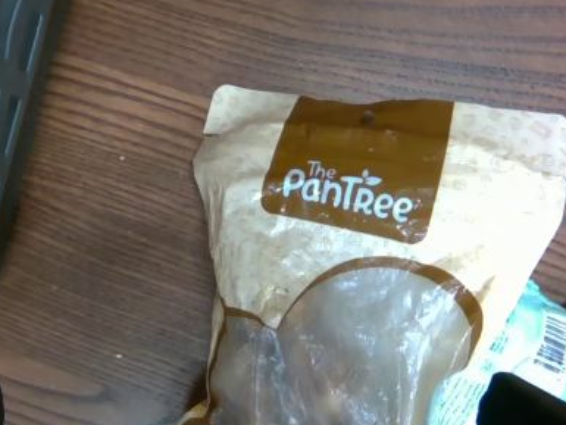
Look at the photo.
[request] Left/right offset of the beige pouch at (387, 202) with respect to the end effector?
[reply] Right: 2.6 inches
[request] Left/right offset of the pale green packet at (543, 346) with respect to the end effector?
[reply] Right: 5.7 inches
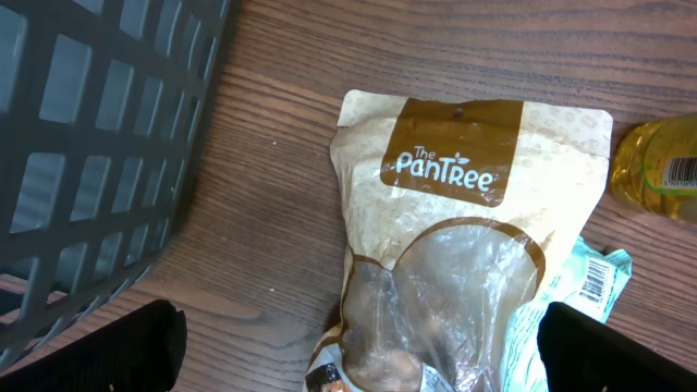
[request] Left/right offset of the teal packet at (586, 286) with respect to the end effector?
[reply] Right: 5.7 inches
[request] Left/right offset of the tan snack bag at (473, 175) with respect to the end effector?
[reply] Right: 2.7 inches
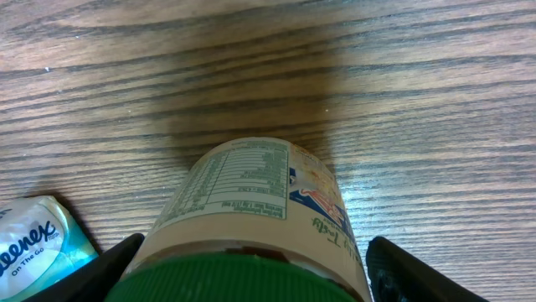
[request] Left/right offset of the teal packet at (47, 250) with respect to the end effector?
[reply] Left: 3.7 inches
